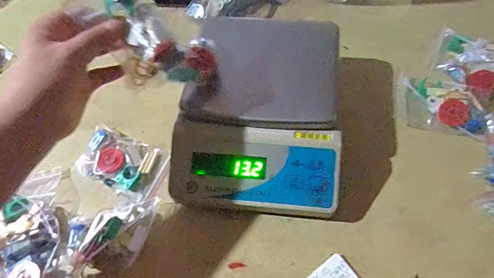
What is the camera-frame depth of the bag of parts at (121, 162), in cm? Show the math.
Edges: (88, 142), (162, 180)
Physical size across the view ≈ 10.4 cm
Size in the image = √((162 − 88)² + (180 − 142)²) = 83 px
Focal length ≈ 350 px
Distance = focal length × physical size ÷ size in the image = 350 × 10.4 ÷ 83 = 43.9 cm
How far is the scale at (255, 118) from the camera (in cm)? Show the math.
Edges: (255, 18), (255, 212)
Physical size across the view ≈ 23.1 cm
Size in the image = 212 − 18 = 194 px
Distance = focal length × physical size ÷ size in the image = 350 × 23.1 ÷ 194 = 41.7 cm
